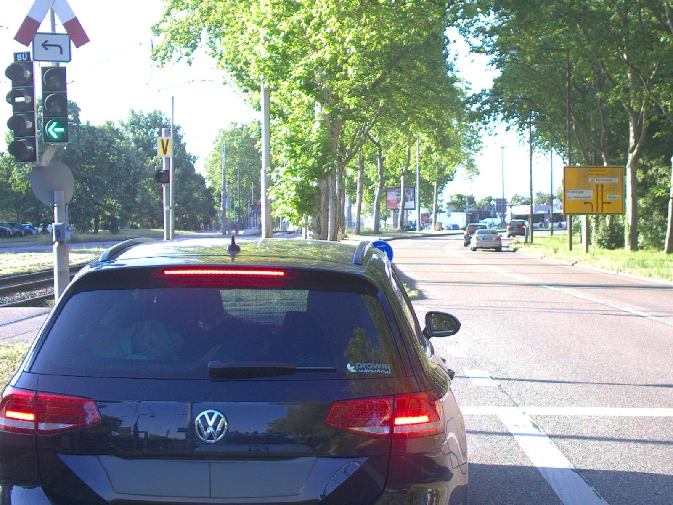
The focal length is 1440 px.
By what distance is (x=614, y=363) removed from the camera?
16086mm

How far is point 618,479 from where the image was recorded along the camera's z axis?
8.77 m

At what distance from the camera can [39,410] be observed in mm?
4991

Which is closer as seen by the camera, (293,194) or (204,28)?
(293,194)

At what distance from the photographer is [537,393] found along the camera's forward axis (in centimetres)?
1318

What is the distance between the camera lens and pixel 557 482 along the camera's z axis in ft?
28.2

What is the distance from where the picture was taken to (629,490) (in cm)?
848

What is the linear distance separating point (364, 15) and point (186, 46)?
29589mm

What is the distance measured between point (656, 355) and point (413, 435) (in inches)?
506

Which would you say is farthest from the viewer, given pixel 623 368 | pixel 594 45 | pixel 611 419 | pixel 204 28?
pixel 594 45

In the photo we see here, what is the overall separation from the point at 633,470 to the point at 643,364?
7218 millimetres

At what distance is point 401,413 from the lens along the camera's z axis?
4845 mm

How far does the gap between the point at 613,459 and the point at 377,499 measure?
5.06 meters

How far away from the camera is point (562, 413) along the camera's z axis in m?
11.7

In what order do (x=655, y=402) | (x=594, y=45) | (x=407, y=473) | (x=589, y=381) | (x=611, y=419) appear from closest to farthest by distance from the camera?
(x=407, y=473) → (x=611, y=419) → (x=655, y=402) → (x=589, y=381) → (x=594, y=45)

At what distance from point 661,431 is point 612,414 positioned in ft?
2.85

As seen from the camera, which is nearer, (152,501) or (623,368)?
(152,501)

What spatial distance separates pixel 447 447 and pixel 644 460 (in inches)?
191

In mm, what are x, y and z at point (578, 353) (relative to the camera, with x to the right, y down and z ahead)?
(2905, 1205, 17274)

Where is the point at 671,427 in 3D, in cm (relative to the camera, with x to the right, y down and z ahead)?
(259, 134, 1108)

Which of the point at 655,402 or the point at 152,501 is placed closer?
the point at 152,501

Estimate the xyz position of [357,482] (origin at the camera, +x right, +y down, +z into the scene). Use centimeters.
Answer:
(7, 76, 482)

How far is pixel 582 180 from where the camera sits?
6723 cm
